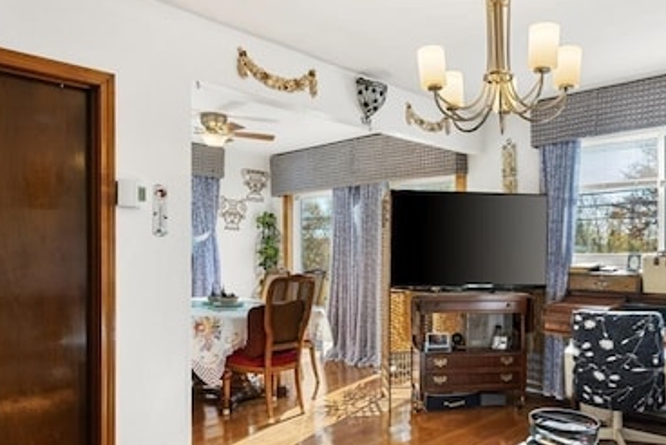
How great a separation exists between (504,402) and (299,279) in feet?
6.25

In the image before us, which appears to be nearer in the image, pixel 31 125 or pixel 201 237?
pixel 31 125

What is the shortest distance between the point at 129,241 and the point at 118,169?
336 mm

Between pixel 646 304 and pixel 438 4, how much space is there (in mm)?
2427

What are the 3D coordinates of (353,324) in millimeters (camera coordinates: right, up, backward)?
(253, -1128, -5850)

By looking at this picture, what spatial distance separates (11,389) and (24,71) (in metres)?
1.31

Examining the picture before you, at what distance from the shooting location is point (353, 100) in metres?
3.68

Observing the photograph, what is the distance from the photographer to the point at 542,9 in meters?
2.63

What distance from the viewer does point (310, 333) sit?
489 centimetres

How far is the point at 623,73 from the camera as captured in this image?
11.6 ft

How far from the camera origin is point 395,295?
207 inches

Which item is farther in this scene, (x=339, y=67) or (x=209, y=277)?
(x=209, y=277)

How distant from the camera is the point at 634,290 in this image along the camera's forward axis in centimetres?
346

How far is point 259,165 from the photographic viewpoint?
7055 millimetres

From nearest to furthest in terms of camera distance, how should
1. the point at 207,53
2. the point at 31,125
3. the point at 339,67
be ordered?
the point at 31,125 < the point at 207,53 < the point at 339,67

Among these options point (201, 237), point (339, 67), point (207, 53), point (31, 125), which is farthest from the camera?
point (201, 237)

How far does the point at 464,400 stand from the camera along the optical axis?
401cm

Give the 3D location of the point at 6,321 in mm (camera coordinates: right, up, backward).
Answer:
(-1311, -412, -2396)

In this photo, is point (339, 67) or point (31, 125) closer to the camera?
point (31, 125)

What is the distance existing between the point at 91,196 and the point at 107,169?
14cm

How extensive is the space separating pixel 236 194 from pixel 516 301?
13.2 ft

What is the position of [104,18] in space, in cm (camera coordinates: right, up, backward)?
(-100, 90, -263)

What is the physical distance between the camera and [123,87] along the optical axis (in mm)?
2674
